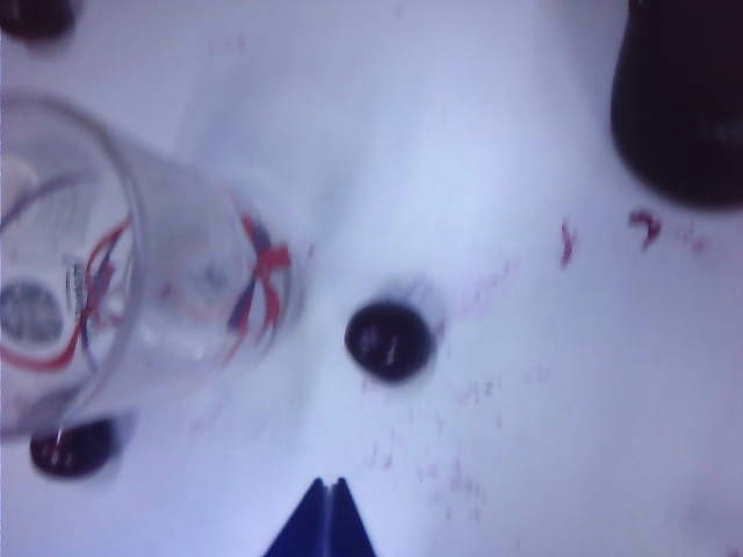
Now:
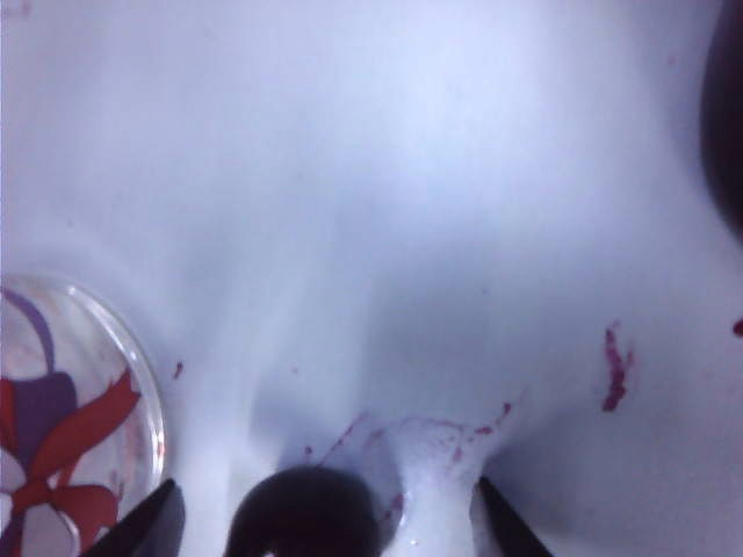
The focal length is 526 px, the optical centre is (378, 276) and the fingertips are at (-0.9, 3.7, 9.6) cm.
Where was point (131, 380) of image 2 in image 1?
[287, 252]
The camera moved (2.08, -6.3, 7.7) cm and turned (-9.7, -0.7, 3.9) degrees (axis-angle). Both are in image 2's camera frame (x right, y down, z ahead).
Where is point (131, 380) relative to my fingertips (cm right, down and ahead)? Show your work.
Match in image 1: (287, 252)
Lens distortion: small
Without the rotation = (287, 252) rotated by (9.7, 0.7, -3.9) degrees = (287, 168)
Disparity in y = 168 - 380 = -212 px
Pixels from centre = 168 - 276 = -108 px
Depth = (focal length * move down - pixels from centre * move ahead) / disparity = (526 * (-6.3) - (-108) * 7.7) / (-212) = (-3313.8 - (-831.6)) / (-212) = -2482.2 / (-212) = 11.7 cm
Right of the camera = (x - centre x) * depth / focal length = (131 - 378) * 11.7 / 526 = -5.5 cm
Down from the camera = (y - centre y) * depth / focal length = (380 - 276) * 11.7 / 526 = 2.3 cm
Offset = (right, down, depth) - fingertips = (-5.5, 2.3, 11.7) - (-0.9, 3.7, 9.6) = (-4.6, -1.4, 2.1) cm
Would closing now pinch that exact spot? no
